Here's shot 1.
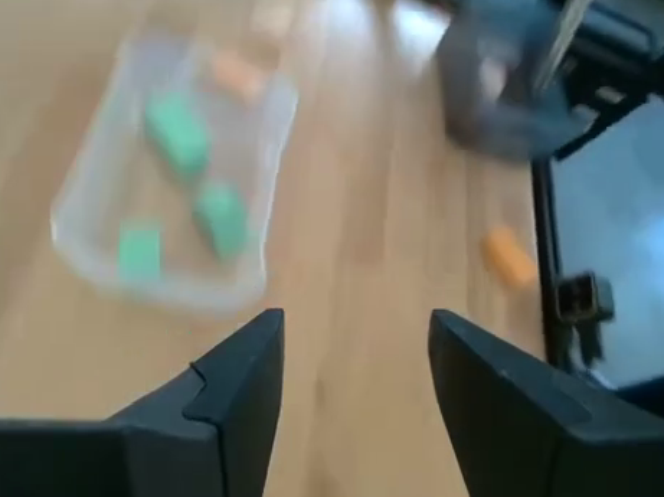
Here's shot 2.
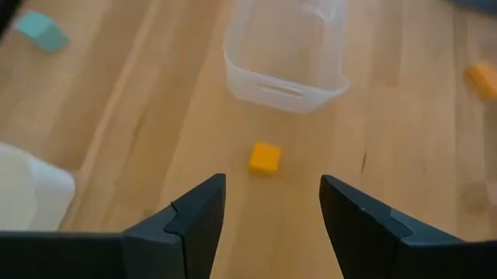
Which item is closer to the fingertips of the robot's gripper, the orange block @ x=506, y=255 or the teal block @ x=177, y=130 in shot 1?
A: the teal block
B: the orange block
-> A
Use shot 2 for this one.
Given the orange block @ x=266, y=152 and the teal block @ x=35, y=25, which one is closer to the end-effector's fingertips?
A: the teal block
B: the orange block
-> B
